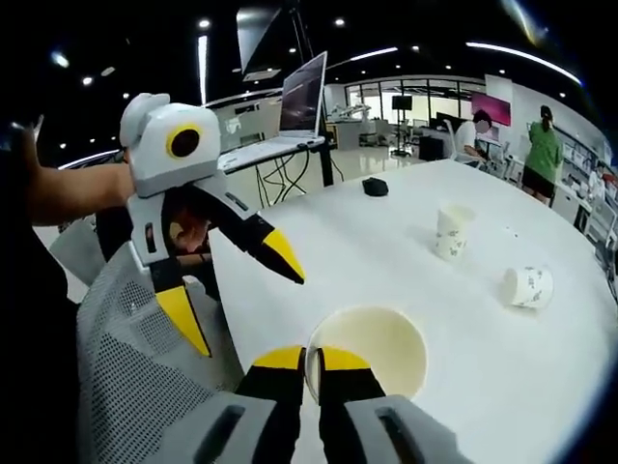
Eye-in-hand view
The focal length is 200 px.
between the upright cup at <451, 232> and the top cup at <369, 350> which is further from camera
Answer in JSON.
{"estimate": "upright cup"}
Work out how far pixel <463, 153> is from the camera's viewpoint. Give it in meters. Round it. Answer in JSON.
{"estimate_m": 1.40}
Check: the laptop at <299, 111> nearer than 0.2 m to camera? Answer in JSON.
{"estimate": false}
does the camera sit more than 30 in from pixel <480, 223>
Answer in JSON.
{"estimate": false}
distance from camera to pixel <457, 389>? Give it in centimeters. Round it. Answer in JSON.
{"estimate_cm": 13}
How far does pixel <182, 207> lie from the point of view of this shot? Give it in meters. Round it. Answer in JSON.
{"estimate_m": 0.17}
